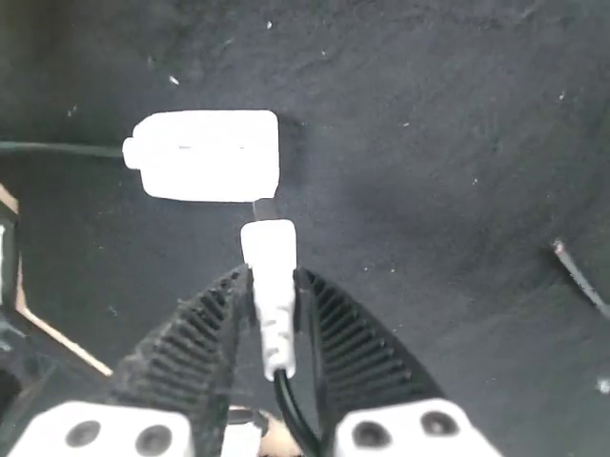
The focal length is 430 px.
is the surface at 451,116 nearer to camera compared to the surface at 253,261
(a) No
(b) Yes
a
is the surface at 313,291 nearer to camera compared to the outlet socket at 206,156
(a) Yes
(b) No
a
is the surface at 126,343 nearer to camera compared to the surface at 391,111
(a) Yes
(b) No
b
